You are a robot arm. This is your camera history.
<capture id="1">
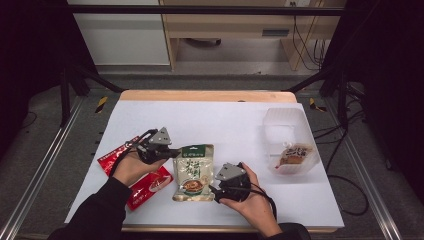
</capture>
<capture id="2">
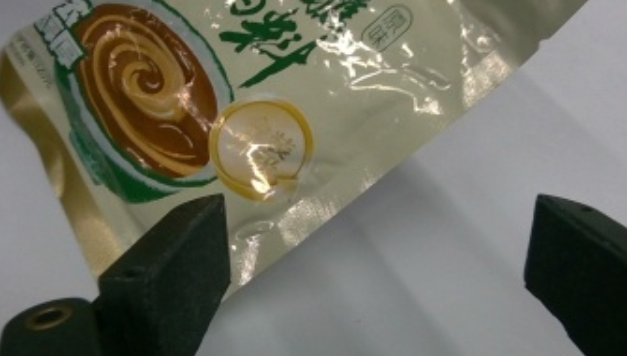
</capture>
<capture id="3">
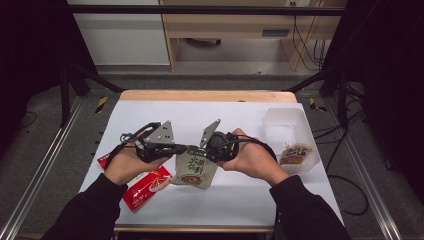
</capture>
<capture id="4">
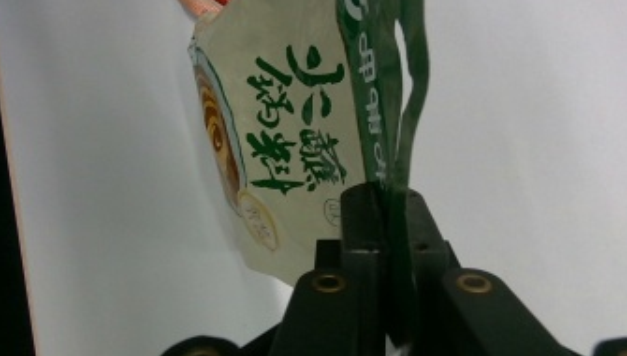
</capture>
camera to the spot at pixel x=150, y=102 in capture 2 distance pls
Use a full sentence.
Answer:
The spot at pixel x=150, y=102 in capture 2 sits 0.131 meters from the camera.
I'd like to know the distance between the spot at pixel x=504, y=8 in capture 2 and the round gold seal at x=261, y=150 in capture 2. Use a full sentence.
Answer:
A string stretched from the spot at pixel x=504, y=8 in capture 2 to the round gold seal at x=261, y=150 in capture 2 would measure 0.084 meters.
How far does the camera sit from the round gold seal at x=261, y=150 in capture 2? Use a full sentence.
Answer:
From the lens, the round gold seal at x=261, y=150 in capture 2 is about 0.126 meters away.
